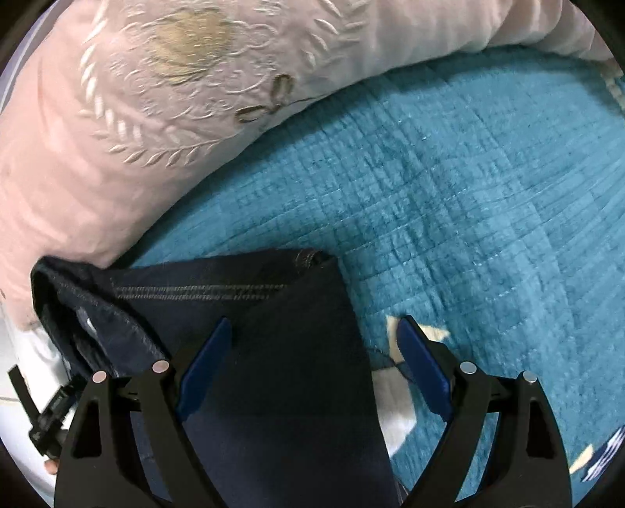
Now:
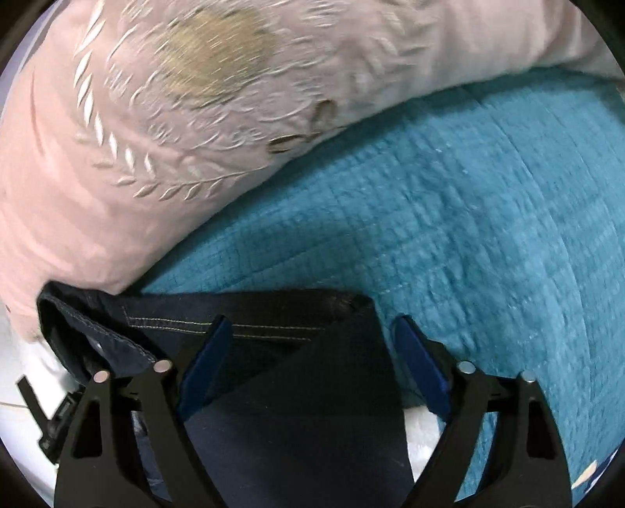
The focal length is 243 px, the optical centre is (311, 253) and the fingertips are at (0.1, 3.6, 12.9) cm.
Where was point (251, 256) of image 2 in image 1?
[228, 224]
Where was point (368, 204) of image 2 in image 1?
[333, 172]
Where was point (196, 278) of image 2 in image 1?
[179, 248]
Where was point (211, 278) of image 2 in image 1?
[193, 247]
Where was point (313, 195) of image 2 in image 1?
[284, 167]
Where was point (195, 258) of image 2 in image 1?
[180, 229]
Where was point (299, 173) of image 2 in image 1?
[271, 149]
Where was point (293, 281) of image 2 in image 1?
[264, 244]
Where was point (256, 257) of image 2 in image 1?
[232, 225]
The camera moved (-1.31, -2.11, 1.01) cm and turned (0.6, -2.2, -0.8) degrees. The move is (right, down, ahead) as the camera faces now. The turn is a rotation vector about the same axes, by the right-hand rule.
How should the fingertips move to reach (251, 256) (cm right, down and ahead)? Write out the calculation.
In image 1: (228, 224)
Lens distortion: small
Corrected for the turn = (228, 224) rotated by (-0.6, 2.2, 0.8) degrees = (239, 226)
Disparity in y = 226 - 256 = -30 px
Pixels from centre = 226 - 253 = -27 px
Depth = (focal length * move down - pixels from centre * move ahead) / disparity = (243 * (-2.11) - (-27) * 1.01) / (-30) = (-512.73 - (-27.27)) / (-30) = -485.46 / (-30) = 16.2 cm
Right of the camera = (x - centre x) * depth / focal length = (251 - 311) * 16.2 / 243 = -4.0 cm
Down from the camera = (y - centre y) * depth / focal length = (256 - 253) * 16.2 / 243 = 0.2 cm
From the fingertips = (right, down, depth) - fingertips = (-4.0, 0.2, 16.2) - (0.1, 3.6, 12.9) = (-4.1, -3.4, 3.3) cm
Between the fingers? no
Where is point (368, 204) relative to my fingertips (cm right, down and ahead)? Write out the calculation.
In image 1: (333, 172)
Lens distortion: too large to triangulate
Depth by eye ~ 13.4 cm
Right of the camera = (x - centre x) * depth / focal length = (368 - 311) * 13.4 / 243 = 3.1 cm
Down from the camera = (y - centre y) * depth / focal length = (204 - 253) * 13.4 / 243 = -2.7 cm
From the fingertips = (right, down, depth) - fingertips = (3.1, -2.7, 13.4) - (0.1, 3.6, 12.9) = (3.0, -6.3, 0.5) cm
Between the fingers? no
